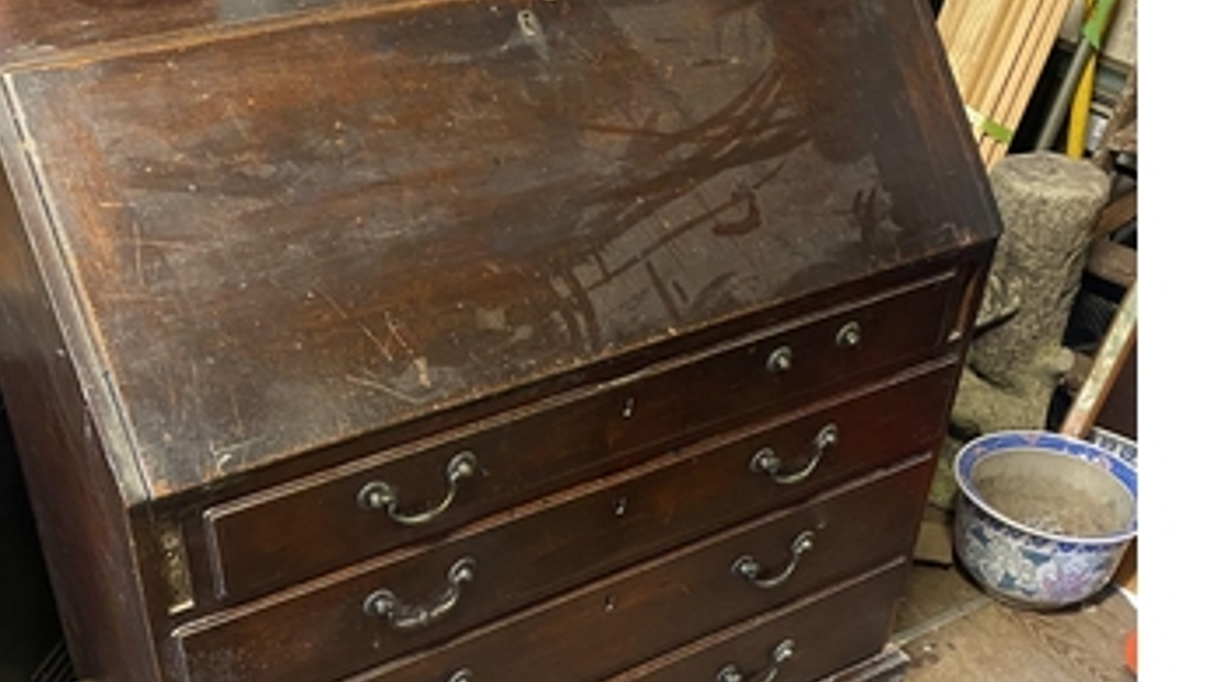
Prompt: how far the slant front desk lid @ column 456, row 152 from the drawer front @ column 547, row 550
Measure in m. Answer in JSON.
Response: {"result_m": 0.39}

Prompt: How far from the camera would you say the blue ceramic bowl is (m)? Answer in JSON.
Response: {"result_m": 2.57}

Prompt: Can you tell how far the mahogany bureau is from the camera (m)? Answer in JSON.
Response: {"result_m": 1.56}

